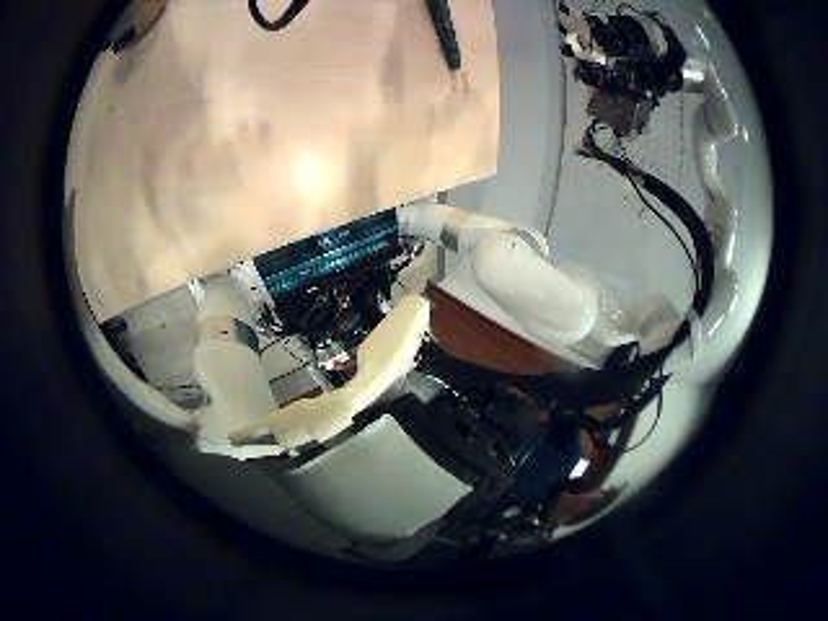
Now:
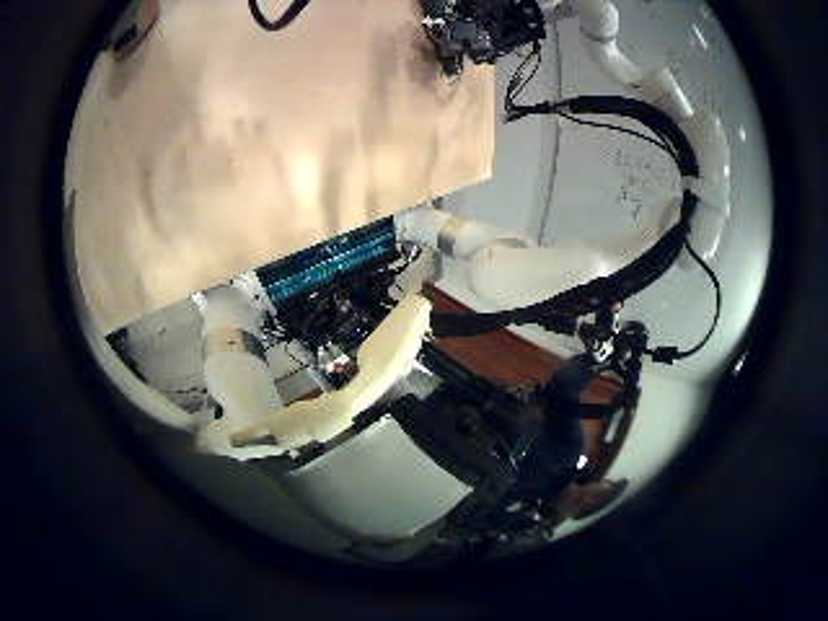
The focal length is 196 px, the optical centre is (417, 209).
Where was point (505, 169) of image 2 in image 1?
[510, 169]
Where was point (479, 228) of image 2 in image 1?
[484, 224]
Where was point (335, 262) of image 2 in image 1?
[335, 255]
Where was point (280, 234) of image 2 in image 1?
[280, 224]
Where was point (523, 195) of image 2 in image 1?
[528, 195]
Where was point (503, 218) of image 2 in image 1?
[507, 218]
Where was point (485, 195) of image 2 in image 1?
[489, 195]
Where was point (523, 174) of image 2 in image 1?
[528, 174]
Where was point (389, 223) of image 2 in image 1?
[391, 216]
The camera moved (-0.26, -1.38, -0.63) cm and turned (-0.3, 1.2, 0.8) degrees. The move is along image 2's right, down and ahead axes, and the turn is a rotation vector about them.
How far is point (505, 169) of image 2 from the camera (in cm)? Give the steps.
In image 1: (510, 169)
Lens distortion: small
With the camera's turn undone = (510, 169) rotated by (0.3, -1.2, -0.8) degrees = (505, 167)
Parallax in y = 167 - 169 = -2 px, too small to triangulate
Depth ~ 110.4 cm
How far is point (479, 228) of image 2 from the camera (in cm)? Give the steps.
In image 1: (484, 224)
Lens distortion: small
With the camera's turn undone = (484, 224) rotated by (0.3, -1.2, -0.8) degrees = (480, 222)
Parallax in y = 222 - 228 = -6 px, too small to triangulate
Depth ~ 37.0 cm
